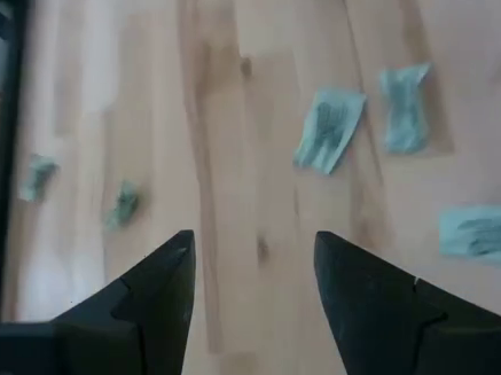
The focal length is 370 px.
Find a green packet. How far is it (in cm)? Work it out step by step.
Pixel: (335, 115)
Endpoints: (316, 169), (342, 90)
Span in pixels = sqrt((342 - 316)^2 + (169 - 90)^2) = 83 px
Actual span: about 5.9 cm
Distance = focal length * actual span / span in pixels = 370 * 5.9 / 83 = 26.3 cm
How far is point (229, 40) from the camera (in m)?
0.31
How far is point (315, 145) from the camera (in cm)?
25.0
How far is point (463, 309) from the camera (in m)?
0.06
